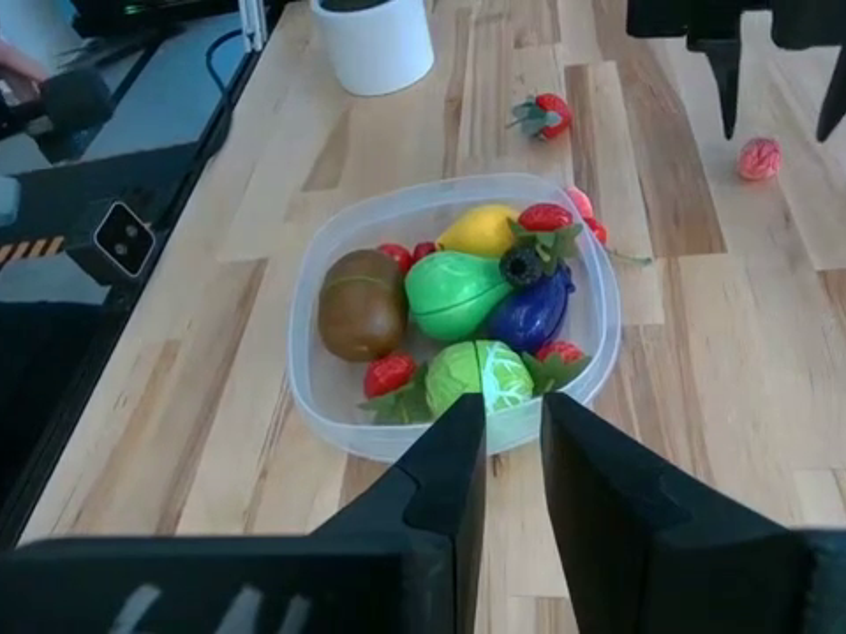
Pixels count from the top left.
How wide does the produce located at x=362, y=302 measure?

4.7 cm.

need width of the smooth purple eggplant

2.9 cm.

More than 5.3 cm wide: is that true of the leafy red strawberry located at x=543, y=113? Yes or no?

No.

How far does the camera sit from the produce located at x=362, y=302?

30.4 cm.

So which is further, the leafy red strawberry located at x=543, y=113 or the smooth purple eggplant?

The leafy red strawberry.

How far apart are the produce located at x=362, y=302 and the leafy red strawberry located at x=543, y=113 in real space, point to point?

21.8 cm.

